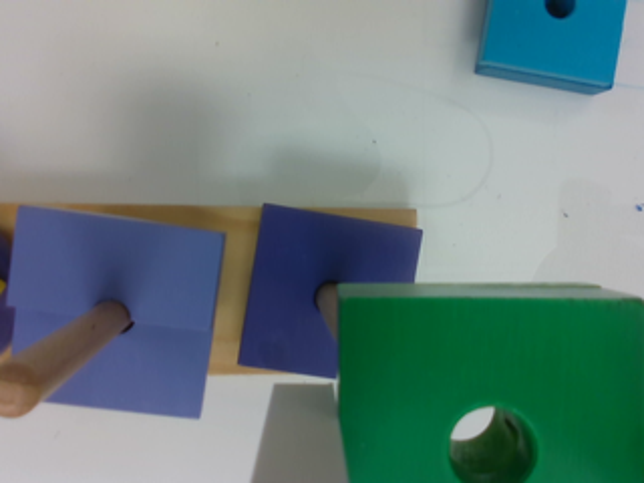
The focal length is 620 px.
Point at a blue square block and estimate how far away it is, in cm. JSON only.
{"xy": [550, 41], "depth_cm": 30.9}
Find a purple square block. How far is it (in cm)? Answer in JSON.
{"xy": [286, 286], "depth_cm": 29.1}
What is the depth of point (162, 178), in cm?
32.0
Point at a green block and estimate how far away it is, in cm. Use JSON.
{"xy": [524, 363], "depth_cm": 10.8}
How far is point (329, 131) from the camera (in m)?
0.327
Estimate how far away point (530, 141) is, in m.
0.336
